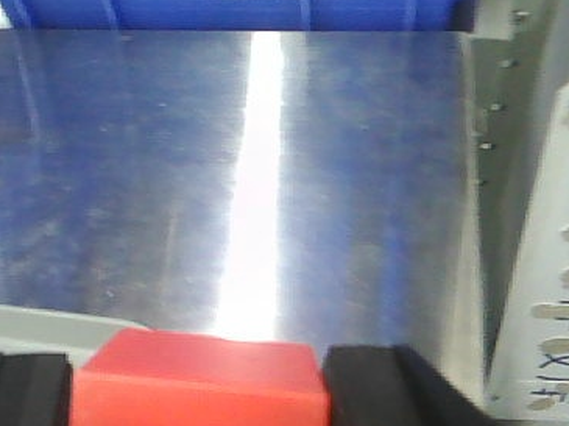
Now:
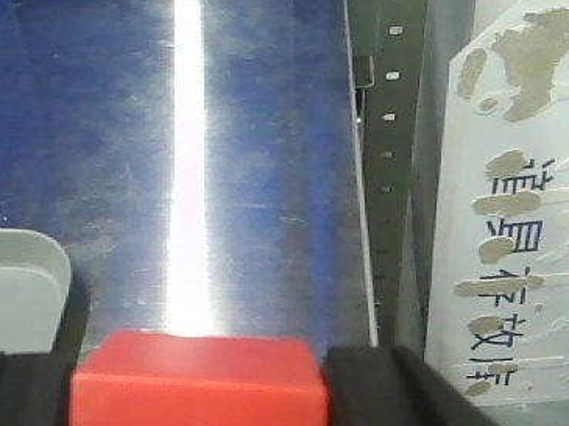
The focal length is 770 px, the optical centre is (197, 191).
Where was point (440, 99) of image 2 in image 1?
[542, 126]
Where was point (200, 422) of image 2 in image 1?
moved
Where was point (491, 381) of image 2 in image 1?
[556, 398]
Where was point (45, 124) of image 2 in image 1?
[152, 186]
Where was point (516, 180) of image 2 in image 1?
out of view
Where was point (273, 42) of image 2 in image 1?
[390, 113]
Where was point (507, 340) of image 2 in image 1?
out of view
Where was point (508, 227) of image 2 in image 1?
out of view
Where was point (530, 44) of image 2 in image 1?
out of view
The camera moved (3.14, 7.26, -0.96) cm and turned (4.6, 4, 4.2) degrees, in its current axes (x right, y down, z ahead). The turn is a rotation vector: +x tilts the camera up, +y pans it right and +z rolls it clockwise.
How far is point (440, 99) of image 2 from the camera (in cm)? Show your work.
Match in image 1: (542, 126)
Lens distortion: small
Corrected for the turn = (542, 126) rotated by (-4.6, -4, -4.2) degrees = (475, 167)
Parallax in y = 167 - 99 = 68 px
Pixels from centre = 167 - 191 = -24 px
Depth = (focal length * move down - pixels from centre * move ahead) / parallax = (770 * 7.26 - (-24) * (-0.96)) / 68 = (5590.2 - 23.04) / 68 = 5567.16 / 68 = 81.9 cm
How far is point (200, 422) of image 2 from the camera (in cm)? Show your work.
Match in image 1: it moved, so can't triangulate
Estimated depth ≈ 9.7 cm
